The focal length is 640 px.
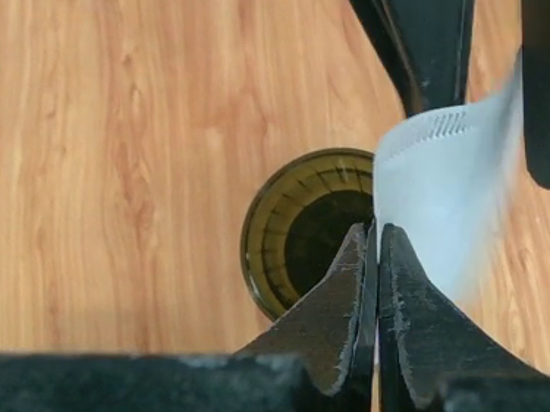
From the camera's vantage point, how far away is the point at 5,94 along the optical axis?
628 millimetres

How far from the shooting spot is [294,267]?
0.380 meters

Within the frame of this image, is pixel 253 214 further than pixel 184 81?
No

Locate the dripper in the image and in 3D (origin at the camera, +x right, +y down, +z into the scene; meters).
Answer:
(298, 233), at (0.015, 0.016, 0.386)

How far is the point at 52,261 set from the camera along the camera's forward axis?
575 mm

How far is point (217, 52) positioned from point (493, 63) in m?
0.247

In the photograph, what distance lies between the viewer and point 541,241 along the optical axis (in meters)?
0.475

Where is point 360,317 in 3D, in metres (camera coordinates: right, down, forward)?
(0.013, 0.016, 0.093)

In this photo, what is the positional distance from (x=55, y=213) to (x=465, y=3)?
1.724 feet

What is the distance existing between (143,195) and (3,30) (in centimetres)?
23.0

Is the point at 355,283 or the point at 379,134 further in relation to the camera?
the point at 379,134

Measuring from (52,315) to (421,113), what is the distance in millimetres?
492

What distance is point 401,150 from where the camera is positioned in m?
0.134

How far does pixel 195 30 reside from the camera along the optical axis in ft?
1.954

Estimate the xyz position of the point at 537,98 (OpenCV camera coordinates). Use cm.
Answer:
(6.4, -2.6, 14.6)

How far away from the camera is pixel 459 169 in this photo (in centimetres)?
14.5

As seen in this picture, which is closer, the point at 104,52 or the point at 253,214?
the point at 253,214

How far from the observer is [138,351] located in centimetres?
53.7
